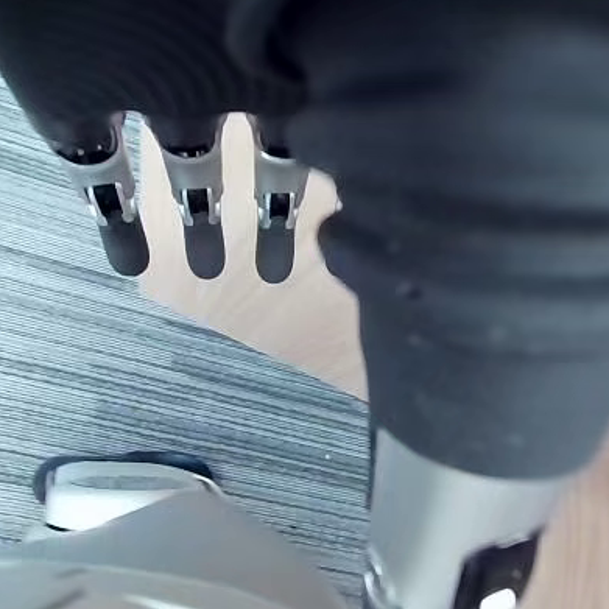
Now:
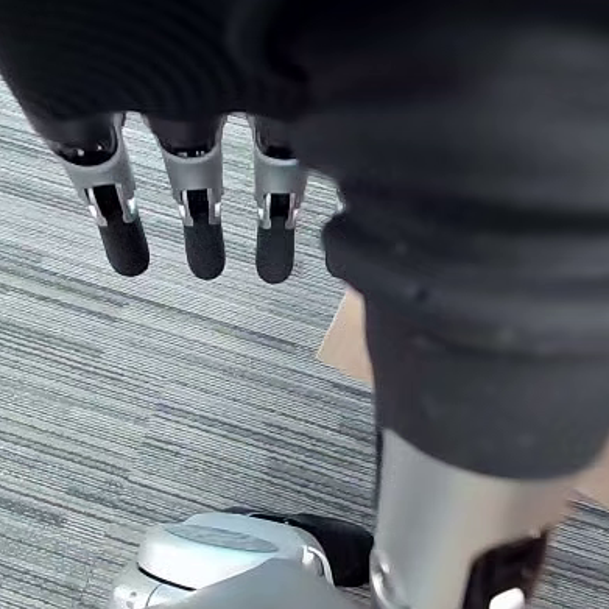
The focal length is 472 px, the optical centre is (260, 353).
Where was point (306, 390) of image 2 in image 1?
[136, 328]
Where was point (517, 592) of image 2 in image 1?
on the gripper
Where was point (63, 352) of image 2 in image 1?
out of view
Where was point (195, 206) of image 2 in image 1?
on the gripper
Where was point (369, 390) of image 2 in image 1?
[203, 325]
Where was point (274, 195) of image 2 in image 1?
on the gripper
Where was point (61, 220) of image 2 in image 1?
out of view
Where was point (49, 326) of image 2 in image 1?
out of view
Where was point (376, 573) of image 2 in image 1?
on the gripper
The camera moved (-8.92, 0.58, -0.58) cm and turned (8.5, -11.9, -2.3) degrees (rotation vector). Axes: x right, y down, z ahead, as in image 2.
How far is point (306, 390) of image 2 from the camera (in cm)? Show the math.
Same point in image 1: (136, 328)
Lens distortion: small
Corrected for the turn = (136, 328) rotated by (-8.5, 11.9, 2.3) degrees = (236, 395)
Shift in x = 236 − 306 = -70 px
Pixels from centre = 236 − 260 = -24 px
Depth = (focal length × move right − pixels from centre × move ahead) ÷ shift = (472 × (-8.92) − (-24) × (-0.58)) ÷ (-70) = (-4210.24 − 13.92) ÷ (-70) = -4224.16 ÷ (-70) = 60.3 cm
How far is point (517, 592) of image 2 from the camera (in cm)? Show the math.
Same point in image 1: it moves with the camera, so can't triangulate
Estimated depth ≈ 9.2 cm
